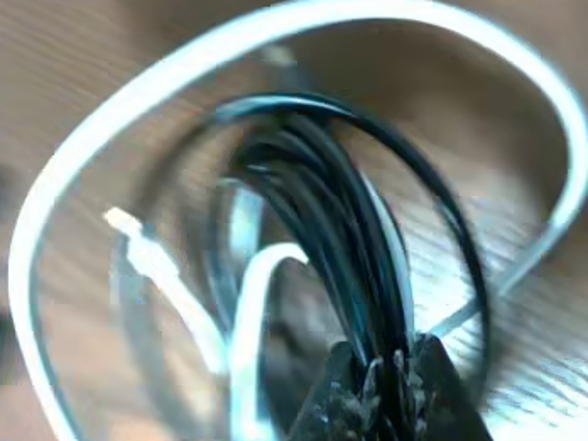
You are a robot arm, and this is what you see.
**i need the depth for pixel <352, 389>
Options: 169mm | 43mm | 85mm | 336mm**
85mm

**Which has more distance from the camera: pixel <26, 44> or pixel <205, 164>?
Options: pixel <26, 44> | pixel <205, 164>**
pixel <26, 44>

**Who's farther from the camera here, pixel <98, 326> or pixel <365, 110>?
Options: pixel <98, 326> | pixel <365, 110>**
pixel <98, 326>

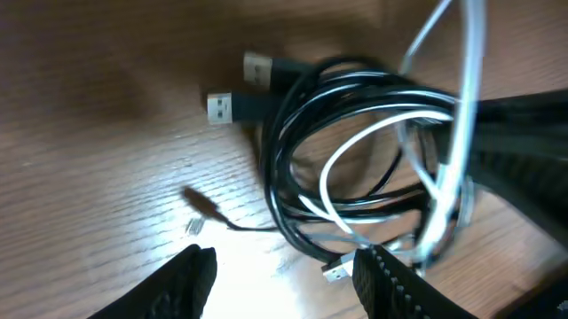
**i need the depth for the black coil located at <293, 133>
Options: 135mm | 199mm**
135mm

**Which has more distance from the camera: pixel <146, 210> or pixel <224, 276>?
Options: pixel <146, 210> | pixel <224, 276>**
pixel <224, 276>

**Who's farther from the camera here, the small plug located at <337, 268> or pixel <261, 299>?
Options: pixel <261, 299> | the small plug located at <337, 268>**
pixel <261, 299>

